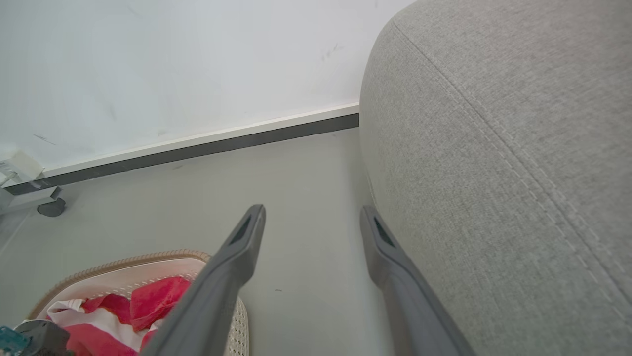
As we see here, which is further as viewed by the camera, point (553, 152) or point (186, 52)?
point (186, 52)

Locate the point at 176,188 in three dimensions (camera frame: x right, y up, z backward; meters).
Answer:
(-0.378, 0.025, -0.655)

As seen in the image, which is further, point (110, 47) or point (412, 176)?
point (110, 47)

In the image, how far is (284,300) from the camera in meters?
0.42

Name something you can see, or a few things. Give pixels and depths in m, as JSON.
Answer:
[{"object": "basket", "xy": [123, 264], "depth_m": 0.336}, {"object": "caster wheel", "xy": [49, 206], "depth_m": 0.651}, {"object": "seat", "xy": [493, 149], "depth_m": 0.128}, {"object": "clothing", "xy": [152, 297], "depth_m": 0.340}, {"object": "dark baseboard", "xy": [197, 149], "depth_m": 0.694}]

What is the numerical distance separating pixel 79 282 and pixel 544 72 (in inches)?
21.89

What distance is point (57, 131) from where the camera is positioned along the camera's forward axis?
2.055 feet

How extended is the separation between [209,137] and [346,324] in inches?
22.58

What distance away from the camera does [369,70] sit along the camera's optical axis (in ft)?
0.99

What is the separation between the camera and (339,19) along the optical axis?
0.47 m

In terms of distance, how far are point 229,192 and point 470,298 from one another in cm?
57.3

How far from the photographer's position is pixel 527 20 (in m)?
0.15

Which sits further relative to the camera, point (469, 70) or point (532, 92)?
point (469, 70)

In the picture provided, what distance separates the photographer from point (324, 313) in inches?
15.53

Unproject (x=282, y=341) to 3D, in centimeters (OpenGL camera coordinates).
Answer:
(-5.0, -23.0, -38.1)

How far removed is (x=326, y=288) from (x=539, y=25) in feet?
1.33

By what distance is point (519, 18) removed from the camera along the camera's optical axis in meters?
0.16

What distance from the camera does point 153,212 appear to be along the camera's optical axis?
0.61 m
